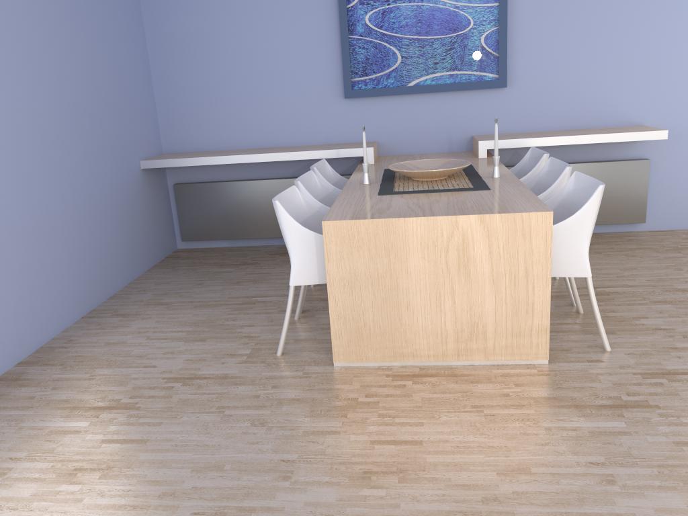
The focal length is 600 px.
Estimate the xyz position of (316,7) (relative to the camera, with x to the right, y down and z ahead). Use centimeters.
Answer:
(-22, -194, 461)

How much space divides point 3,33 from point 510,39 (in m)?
3.39

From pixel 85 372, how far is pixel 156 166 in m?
2.10

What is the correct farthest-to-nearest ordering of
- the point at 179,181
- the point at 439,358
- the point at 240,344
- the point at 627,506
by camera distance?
1. the point at 179,181
2. the point at 240,344
3. the point at 439,358
4. the point at 627,506

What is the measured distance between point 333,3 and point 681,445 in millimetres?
3833

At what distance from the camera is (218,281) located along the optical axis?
14.1ft

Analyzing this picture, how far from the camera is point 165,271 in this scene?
4.65 meters

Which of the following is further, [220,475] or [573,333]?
[573,333]

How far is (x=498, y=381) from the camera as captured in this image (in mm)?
2619

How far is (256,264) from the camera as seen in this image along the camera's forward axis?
15.3 ft

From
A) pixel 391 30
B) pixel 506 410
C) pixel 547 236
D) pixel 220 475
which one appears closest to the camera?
pixel 220 475

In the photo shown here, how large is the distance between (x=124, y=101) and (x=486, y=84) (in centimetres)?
274

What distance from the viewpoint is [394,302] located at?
2.74 metres

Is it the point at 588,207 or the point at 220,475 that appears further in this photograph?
the point at 588,207

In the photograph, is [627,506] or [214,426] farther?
[214,426]

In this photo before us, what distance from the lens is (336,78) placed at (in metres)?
4.75

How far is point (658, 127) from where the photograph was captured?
459 centimetres

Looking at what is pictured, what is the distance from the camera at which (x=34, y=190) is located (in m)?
3.35

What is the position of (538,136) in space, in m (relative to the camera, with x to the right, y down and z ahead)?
(1.41, -0.88, 4.33)

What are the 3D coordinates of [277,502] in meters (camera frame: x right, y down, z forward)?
(-0.22, 0.80, 1.96)

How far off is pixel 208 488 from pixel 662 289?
2.86 metres

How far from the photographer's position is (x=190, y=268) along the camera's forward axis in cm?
468

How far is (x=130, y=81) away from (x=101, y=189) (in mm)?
982
